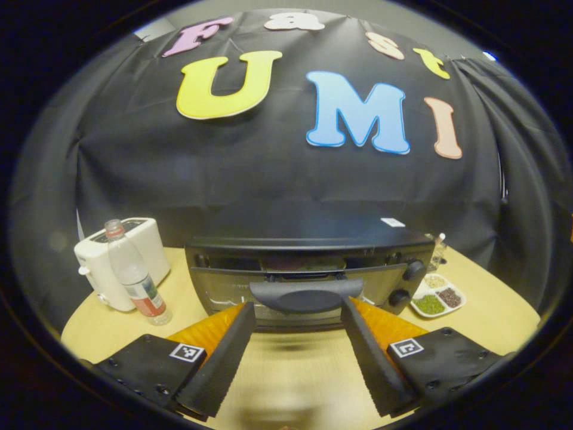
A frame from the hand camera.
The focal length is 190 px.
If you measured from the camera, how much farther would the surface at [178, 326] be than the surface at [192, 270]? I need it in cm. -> 5.8 centimetres
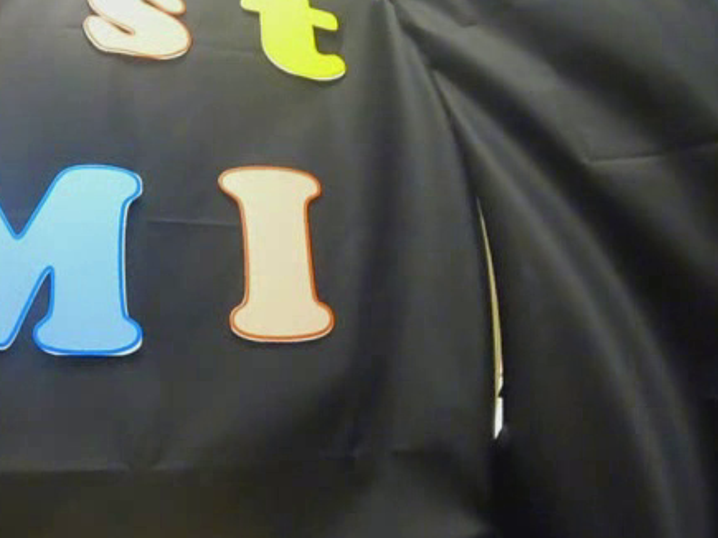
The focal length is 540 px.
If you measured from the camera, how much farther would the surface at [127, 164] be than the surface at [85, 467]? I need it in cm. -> 13.0 centimetres
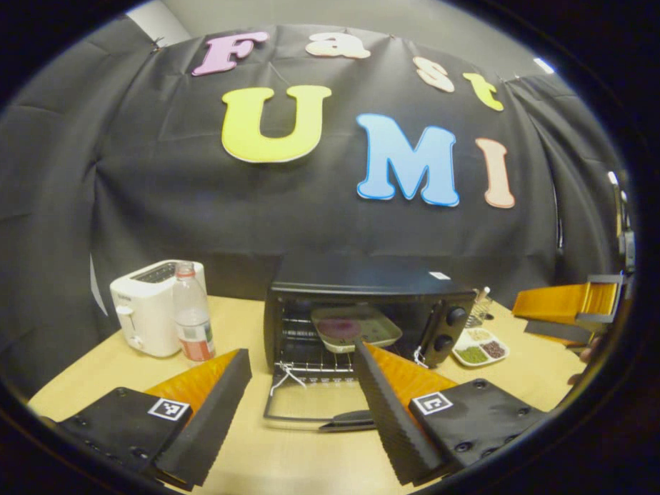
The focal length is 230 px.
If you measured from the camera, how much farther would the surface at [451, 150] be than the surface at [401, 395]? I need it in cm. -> 57.4 centimetres
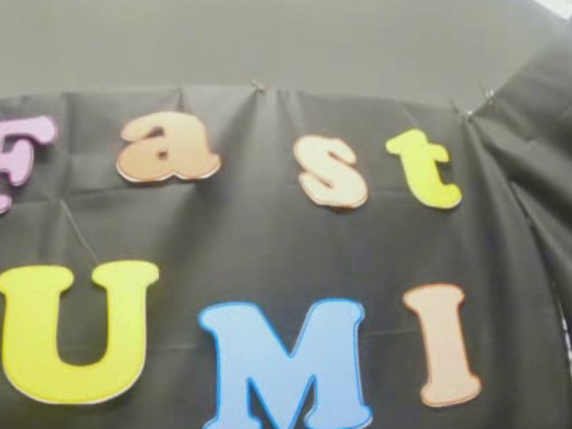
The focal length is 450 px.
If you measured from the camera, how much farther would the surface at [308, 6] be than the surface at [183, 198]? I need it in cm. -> 114.6 centimetres
